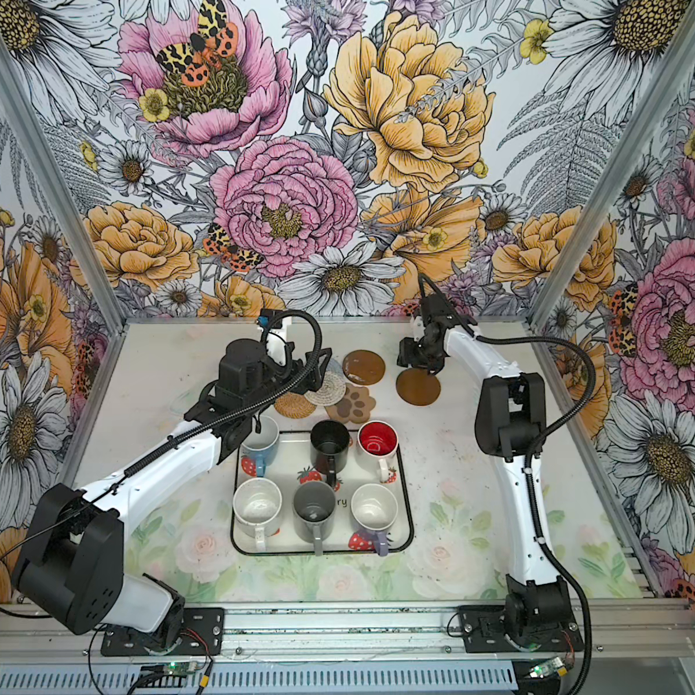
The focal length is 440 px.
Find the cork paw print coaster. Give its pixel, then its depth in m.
(356, 405), 1.059 m
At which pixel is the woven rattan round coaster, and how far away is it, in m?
(292, 405), 1.058 m
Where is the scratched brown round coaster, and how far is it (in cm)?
(363, 367), 114.0 cm
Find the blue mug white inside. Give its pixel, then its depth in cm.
(260, 449), 86.8 cm
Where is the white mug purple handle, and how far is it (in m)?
(373, 507), 0.889 m
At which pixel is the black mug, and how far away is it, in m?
(329, 439), 0.935 m
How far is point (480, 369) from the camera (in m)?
0.748
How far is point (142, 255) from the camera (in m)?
1.122
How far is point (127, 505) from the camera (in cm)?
46.0
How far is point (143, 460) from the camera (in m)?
0.507
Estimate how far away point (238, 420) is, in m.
0.630
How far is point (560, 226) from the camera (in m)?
1.070
